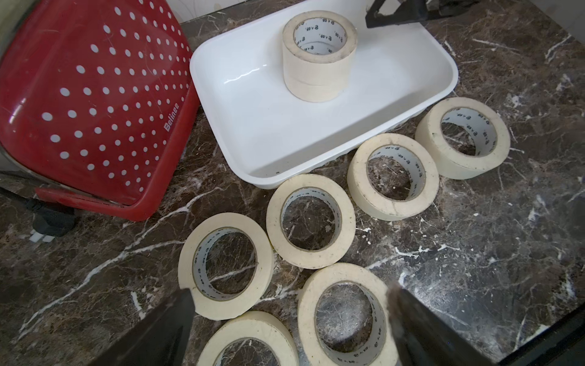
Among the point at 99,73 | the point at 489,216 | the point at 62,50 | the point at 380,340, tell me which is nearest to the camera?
the point at 62,50

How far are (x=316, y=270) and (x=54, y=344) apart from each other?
1.133 feet

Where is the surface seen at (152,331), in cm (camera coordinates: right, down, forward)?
(-4.6, 4.7, 6.9)

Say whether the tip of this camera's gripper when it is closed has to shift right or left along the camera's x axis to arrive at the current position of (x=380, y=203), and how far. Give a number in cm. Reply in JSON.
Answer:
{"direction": "right", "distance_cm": 11.9}

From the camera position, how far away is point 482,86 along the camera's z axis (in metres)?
0.37

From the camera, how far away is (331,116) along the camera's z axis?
35.3 cm

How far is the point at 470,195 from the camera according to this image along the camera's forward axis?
30.9cm

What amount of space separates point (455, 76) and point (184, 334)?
1.301ft

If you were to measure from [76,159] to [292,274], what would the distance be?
260mm

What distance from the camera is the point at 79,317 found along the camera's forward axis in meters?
0.27

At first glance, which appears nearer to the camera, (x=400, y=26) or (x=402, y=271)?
(x=402, y=271)

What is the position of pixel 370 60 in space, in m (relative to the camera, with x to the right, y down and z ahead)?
(0.152, -0.219, 0.392)

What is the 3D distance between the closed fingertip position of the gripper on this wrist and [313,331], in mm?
172

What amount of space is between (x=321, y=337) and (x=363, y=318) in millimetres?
59

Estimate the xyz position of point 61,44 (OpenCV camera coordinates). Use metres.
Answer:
(-0.189, -0.107, 0.168)

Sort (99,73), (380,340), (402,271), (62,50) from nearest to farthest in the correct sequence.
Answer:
(62,50)
(99,73)
(380,340)
(402,271)

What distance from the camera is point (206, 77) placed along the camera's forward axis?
0.33 meters

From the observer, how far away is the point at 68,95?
176mm

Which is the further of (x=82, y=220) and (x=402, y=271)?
(x=82, y=220)

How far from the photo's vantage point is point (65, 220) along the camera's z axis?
28.3cm

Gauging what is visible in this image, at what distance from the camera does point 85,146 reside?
7.73 inches

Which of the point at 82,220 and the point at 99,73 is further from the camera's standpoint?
the point at 82,220

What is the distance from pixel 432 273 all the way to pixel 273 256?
0.708 feet

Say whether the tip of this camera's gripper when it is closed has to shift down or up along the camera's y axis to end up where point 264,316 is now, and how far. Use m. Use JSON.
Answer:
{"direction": "down", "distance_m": 0.103}

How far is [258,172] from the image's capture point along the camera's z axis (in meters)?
0.32

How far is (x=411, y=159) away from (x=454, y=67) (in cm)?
13.5

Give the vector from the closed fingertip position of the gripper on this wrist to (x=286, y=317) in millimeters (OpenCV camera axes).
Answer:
(-5, 112, 170)
